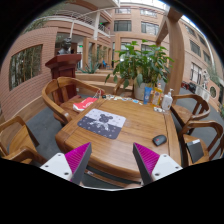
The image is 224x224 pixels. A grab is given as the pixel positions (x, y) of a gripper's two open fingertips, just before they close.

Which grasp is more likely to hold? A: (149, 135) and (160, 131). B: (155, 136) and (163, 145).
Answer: B

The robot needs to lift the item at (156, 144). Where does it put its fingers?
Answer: [[152, 137], [159, 146]]

